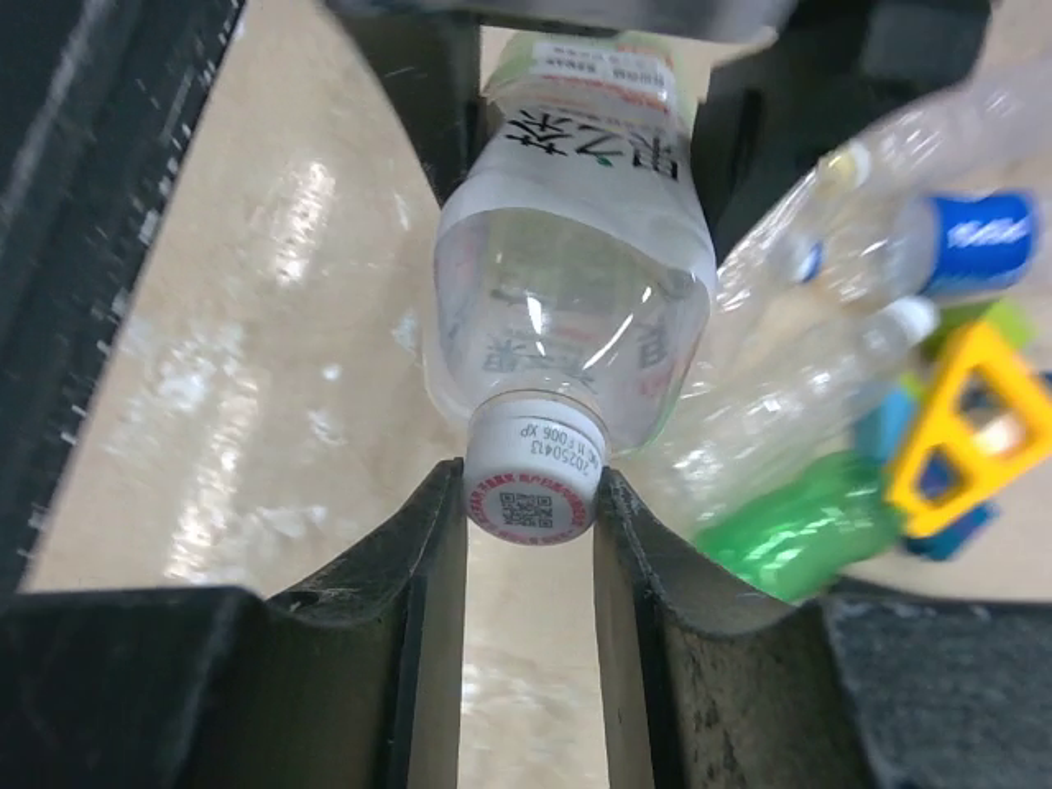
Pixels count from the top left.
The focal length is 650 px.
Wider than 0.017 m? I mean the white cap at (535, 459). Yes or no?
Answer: yes
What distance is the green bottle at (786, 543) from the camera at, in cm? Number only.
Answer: 34.8
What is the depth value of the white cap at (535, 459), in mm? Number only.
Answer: 128
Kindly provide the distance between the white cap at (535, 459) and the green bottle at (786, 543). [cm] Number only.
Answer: 26.6
